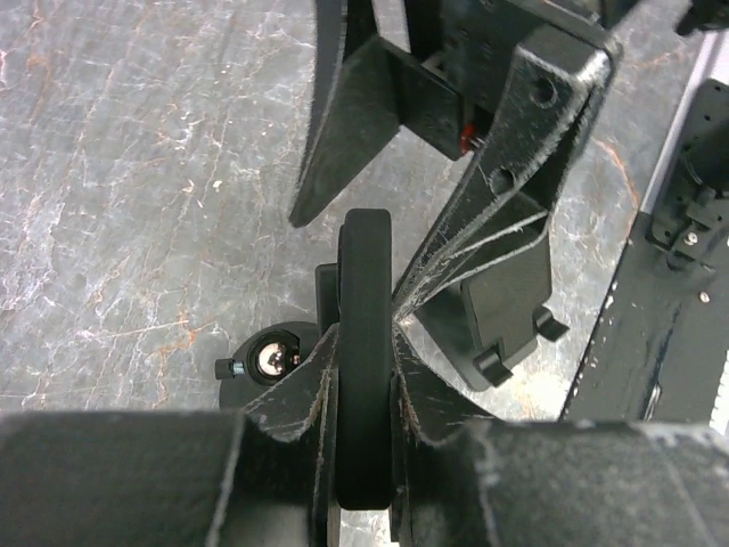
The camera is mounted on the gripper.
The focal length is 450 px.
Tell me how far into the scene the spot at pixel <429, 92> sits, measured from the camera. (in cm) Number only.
18.9

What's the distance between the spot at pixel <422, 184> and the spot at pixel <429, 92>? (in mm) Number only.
221

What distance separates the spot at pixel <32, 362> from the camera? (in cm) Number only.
34.4

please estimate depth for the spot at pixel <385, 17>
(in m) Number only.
0.452

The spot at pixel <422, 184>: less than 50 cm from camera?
Yes.

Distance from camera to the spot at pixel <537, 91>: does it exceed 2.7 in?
Yes.

